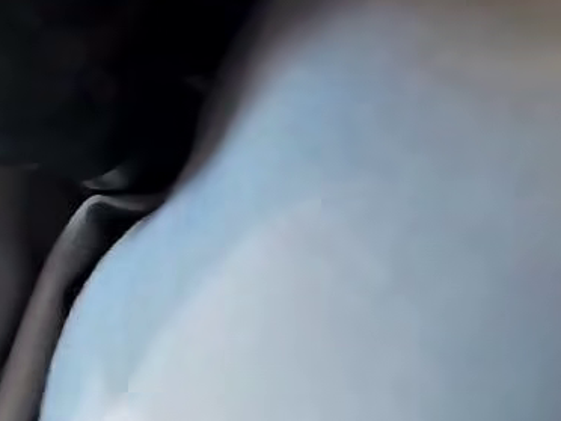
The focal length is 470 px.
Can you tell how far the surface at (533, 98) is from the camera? Approximately 2.7 inches
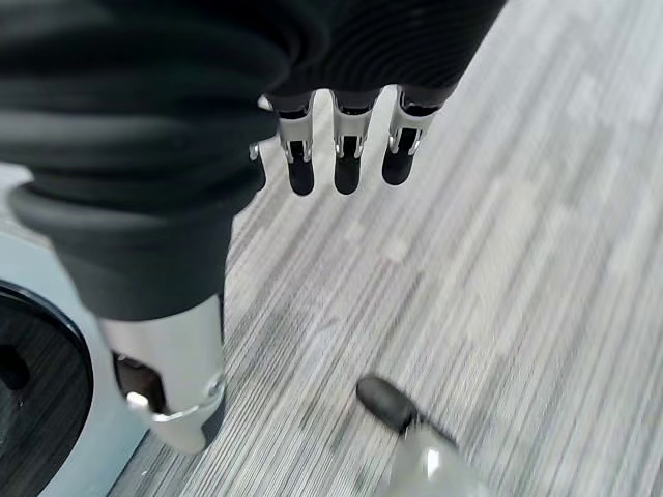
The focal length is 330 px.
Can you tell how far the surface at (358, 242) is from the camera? Approximately 26.9 inches
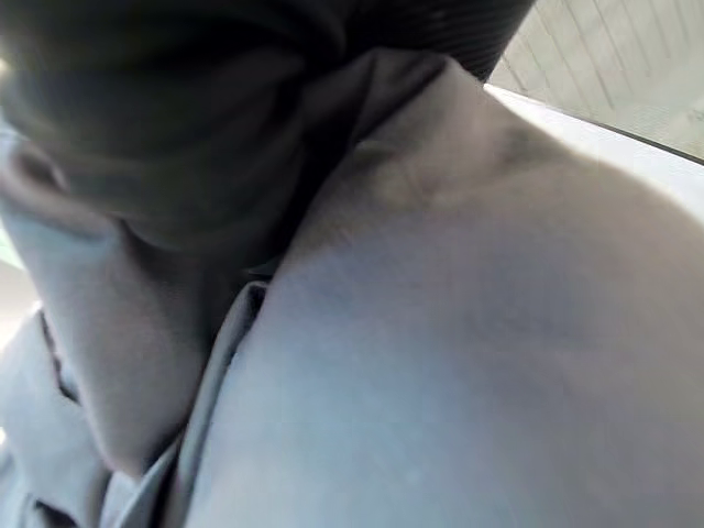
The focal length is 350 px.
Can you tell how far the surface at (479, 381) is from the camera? Approximately 2.4 inches
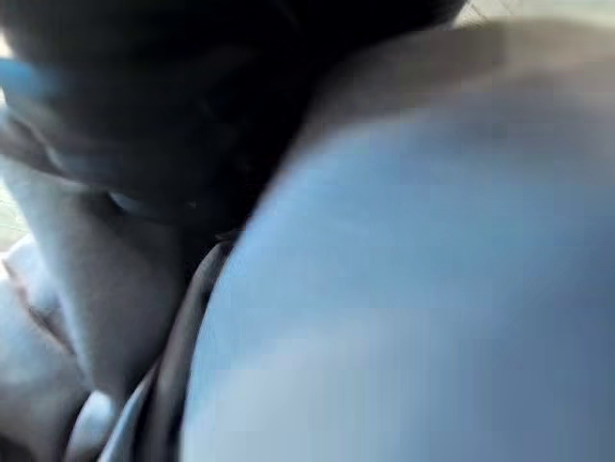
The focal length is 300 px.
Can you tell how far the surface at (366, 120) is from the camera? Approximately 2.8 inches
